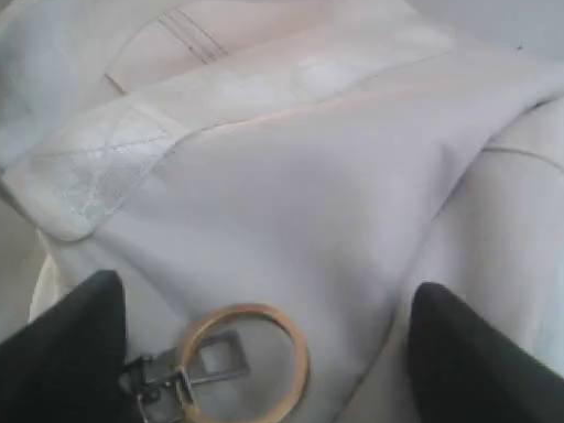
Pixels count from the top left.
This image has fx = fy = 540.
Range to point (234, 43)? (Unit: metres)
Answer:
It's about 0.193 m away.
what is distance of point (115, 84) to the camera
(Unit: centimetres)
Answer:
That's 17.6 cm.
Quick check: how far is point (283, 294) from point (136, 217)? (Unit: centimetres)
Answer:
Roughly 4.3 cm in a straight line.
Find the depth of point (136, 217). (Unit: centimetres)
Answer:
The depth is 14.0 cm.
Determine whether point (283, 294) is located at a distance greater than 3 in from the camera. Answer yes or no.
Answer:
Yes
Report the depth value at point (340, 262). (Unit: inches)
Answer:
It's roughly 5.1 in from the lens.
